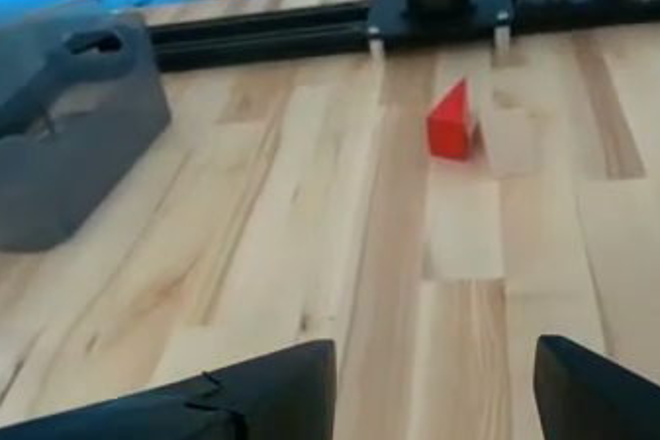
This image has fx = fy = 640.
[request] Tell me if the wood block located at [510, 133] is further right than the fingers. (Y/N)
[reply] Y.
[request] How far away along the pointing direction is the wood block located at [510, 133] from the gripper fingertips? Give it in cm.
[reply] 33.8
